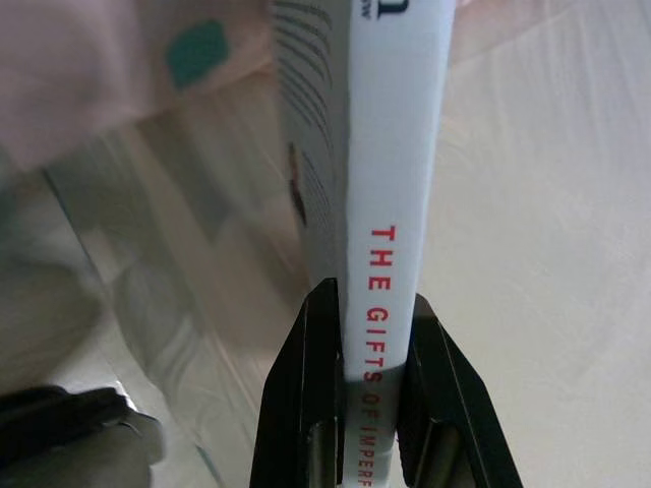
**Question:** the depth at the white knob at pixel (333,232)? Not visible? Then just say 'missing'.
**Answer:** missing

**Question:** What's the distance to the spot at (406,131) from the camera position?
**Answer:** about 56 mm

